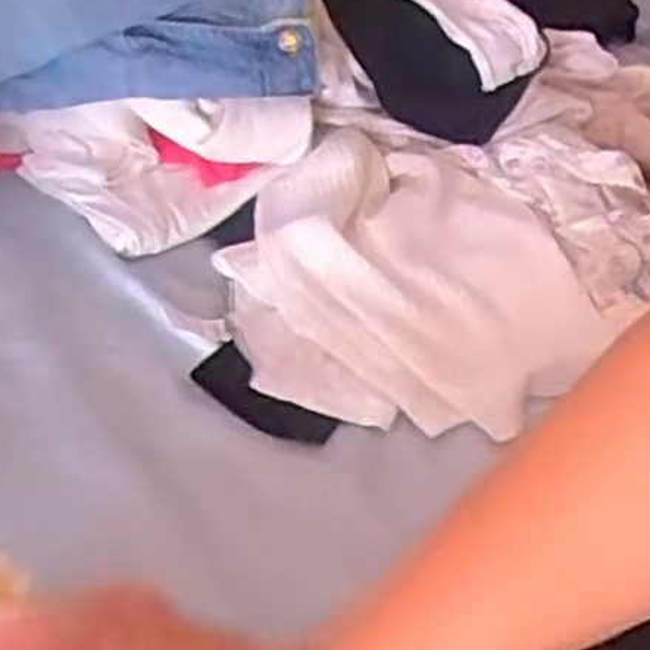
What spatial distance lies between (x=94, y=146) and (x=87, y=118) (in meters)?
0.02

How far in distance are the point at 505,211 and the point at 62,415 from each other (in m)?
0.36

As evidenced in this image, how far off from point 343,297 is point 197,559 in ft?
0.68

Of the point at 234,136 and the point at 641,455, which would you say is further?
the point at 234,136

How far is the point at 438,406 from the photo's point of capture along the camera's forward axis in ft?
2.06

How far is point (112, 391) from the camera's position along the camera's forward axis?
2.046 ft

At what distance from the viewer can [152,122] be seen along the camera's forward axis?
74.9 centimetres

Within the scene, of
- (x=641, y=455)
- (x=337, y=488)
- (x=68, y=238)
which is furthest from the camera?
(x=68, y=238)

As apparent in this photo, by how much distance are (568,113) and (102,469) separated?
51.6cm

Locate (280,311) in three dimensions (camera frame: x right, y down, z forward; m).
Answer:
(-0.029, -0.009, 0.668)

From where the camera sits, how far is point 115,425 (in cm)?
60.3

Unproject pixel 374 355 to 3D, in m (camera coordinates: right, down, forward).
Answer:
(0.030, 0.018, 0.639)

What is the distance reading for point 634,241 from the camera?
74.1cm

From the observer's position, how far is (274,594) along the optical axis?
0.52m

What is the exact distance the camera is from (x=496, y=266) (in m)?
0.71

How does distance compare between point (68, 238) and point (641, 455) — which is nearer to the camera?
point (641, 455)

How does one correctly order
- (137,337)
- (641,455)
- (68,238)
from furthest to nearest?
1. (68,238)
2. (137,337)
3. (641,455)

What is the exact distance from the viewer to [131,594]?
1.362ft

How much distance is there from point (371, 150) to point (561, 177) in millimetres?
147

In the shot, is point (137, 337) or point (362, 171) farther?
point (362, 171)

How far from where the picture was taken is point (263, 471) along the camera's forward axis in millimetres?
589

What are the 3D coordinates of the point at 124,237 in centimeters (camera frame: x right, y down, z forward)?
(-14.1, -6.2, 71.3)

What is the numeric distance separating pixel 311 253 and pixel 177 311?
0.316 feet
